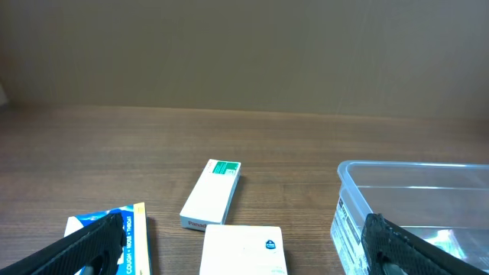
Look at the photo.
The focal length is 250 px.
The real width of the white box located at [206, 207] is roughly 5.1 cm.
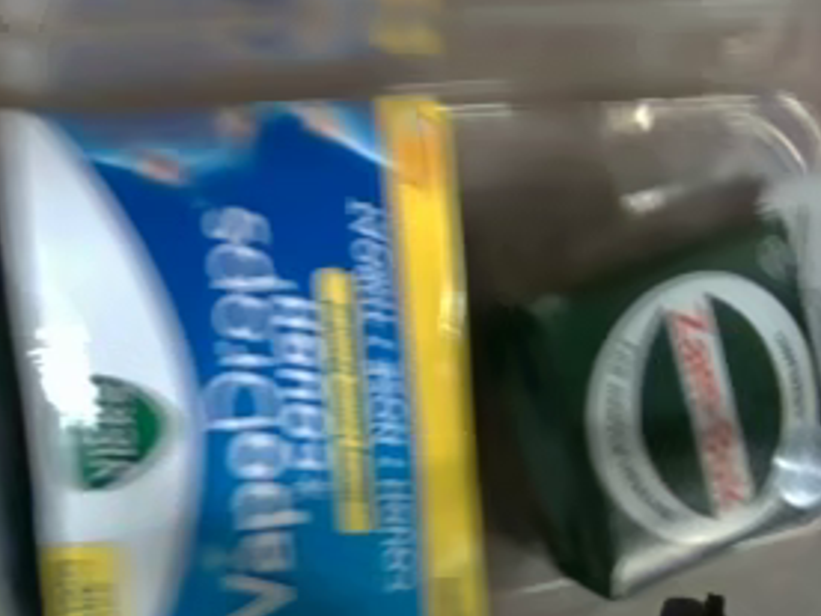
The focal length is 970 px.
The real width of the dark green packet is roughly 6.4 cm.
